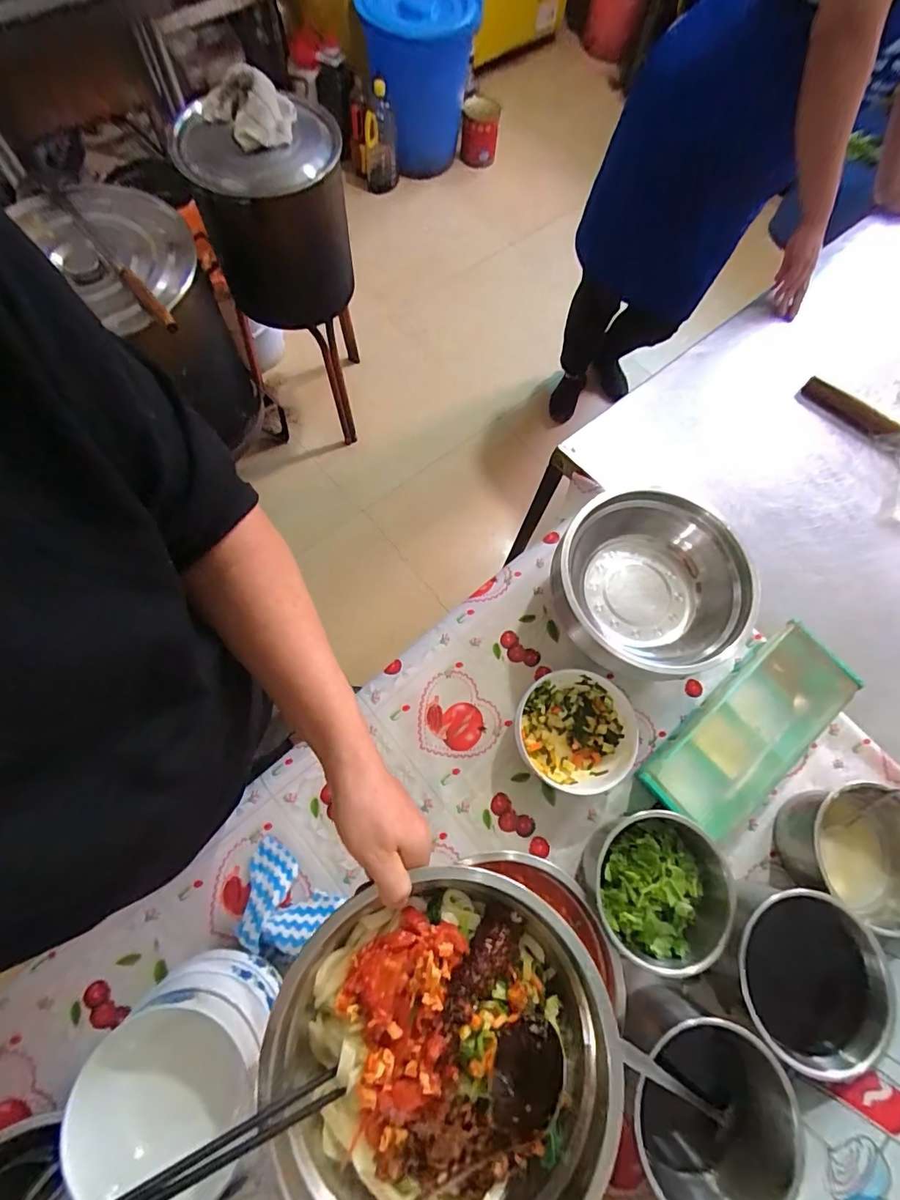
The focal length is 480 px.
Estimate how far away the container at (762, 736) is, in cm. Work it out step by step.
Edge pixels: (828, 651), (678, 814)
Actual size ~ 27.9 cm
Size in the image = sqrt((828 - 678)**2 + (814 - 651)**2) = 222 px
Distance from the camera = focal length * actual size / size in the image = 480 * 27.9 / 222 = 60.3 cm
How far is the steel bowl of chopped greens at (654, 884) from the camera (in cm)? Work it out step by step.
Edge pixels: (663, 809), (663, 978)
Actual size ~ 19.0 cm
Size in the image = 978 - 809 = 169 px
Distance from the camera = focal length * actual size / size in the image = 480 * 19.0 / 169 = 54.0 cm
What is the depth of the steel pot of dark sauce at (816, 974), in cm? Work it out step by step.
Edge pixels: (816, 891), (816, 1082)
Actual size ~ 19.9 cm
Size in the image = 1082 - 891 = 191 px
Distance from the camera = focal length * actual size / size in the image = 480 * 19.9 / 191 = 50.0 cm
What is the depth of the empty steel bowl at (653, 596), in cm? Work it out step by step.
Edge pixels: (551, 587), (756, 587)
Actual size ~ 26.8 cm
Size in the image = 756 - 551 = 205 px
Distance from the camera = focal length * actual size / size in the image = 480 * 26.8 / 205 = 62.8 cm
